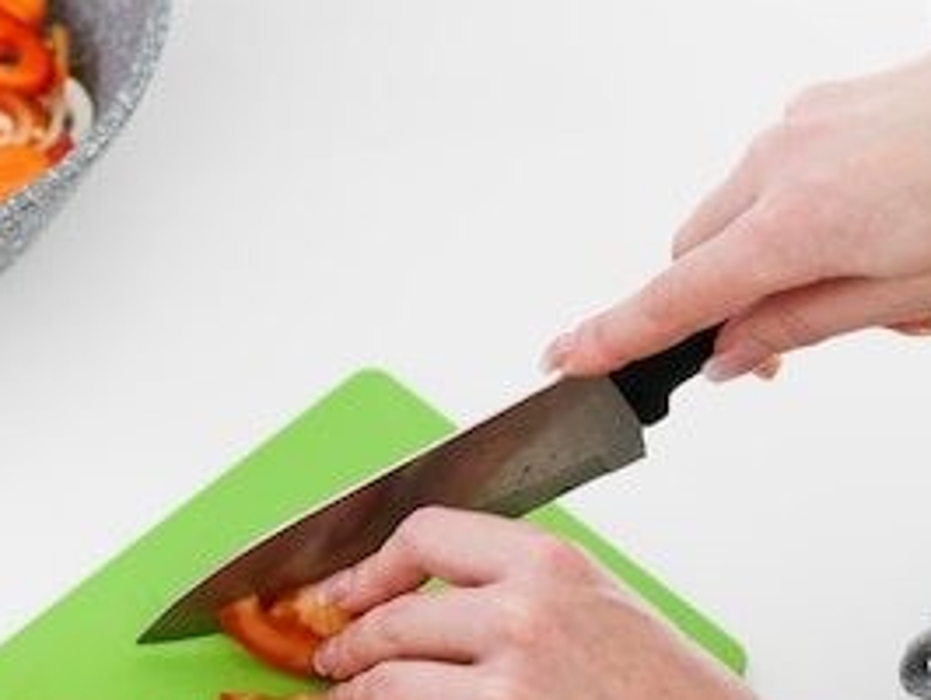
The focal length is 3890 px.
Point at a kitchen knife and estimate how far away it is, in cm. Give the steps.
Pixel: (456, 481)
Endpoints: (141, 635), (708, 355)
Span in pixels = sqrt((708 - 141)^2 + (635 - 355)^2) = 632 px
True span: about 19.7 cm
Depth = focal length * true span / span in pixels = 3890 * 19.7 / 632 = 121.3 cm
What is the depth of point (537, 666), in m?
1.15
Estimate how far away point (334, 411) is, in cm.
129.8
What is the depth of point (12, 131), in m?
1.33
